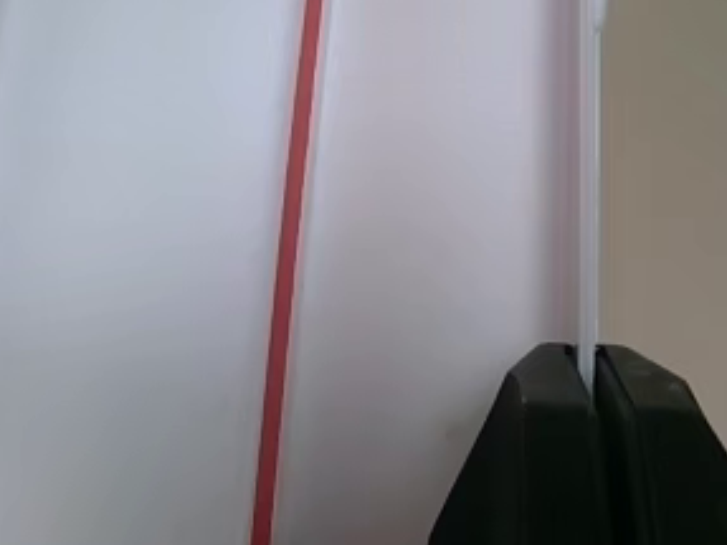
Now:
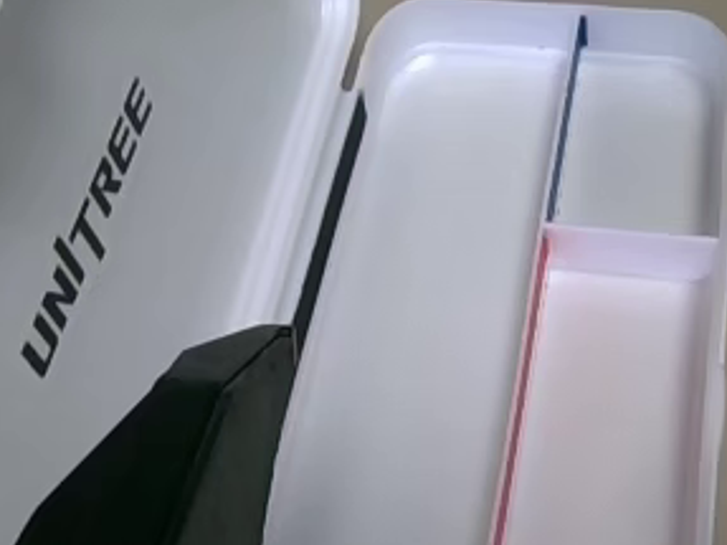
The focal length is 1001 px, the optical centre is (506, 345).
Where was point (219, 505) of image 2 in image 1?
on the gripper
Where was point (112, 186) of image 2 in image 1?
out of view
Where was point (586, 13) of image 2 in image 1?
out of view
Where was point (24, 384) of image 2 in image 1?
out of view
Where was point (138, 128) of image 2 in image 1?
out of view
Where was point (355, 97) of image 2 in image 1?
out of view
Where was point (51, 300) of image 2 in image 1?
out of view
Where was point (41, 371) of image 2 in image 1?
out of view
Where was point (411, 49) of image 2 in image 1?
out of view
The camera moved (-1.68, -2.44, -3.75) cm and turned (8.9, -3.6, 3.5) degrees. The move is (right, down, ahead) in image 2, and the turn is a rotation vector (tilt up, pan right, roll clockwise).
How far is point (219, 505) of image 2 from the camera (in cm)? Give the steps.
In image 1: it moves with the camera, so can't triangulate
Depth by eye ≈ 9.3 cm
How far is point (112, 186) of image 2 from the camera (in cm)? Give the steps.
In image 1: out of view, so can't triangulate
Depth by eye ≈ 16.7 cm
